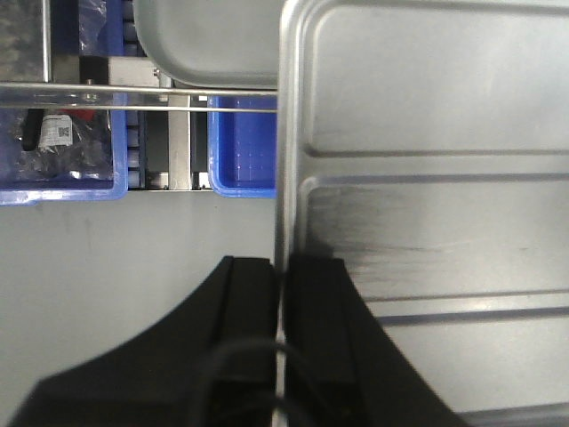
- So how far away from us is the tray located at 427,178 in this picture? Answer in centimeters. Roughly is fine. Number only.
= 13
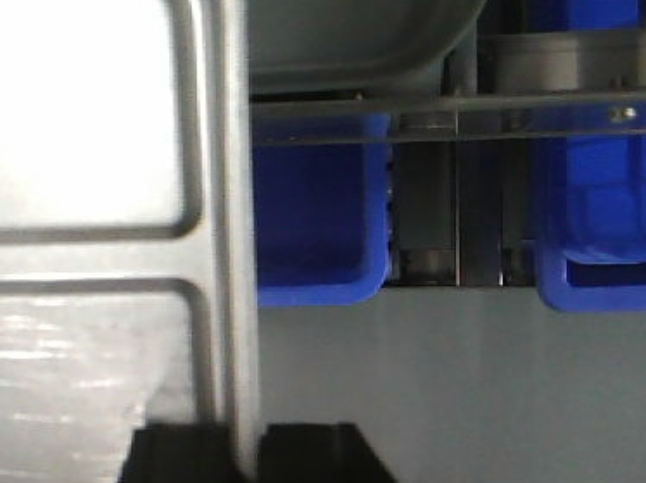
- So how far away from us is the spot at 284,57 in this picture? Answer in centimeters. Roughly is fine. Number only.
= 26
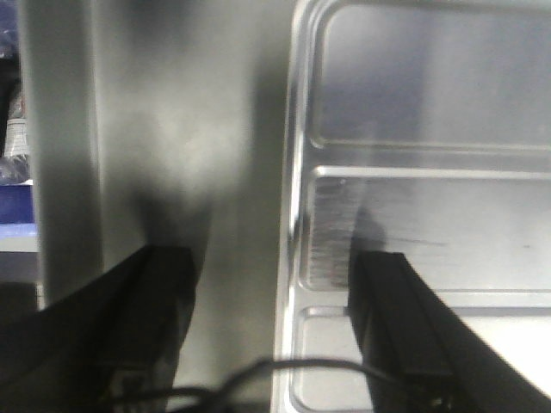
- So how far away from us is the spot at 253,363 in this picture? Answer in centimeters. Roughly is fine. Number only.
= 14
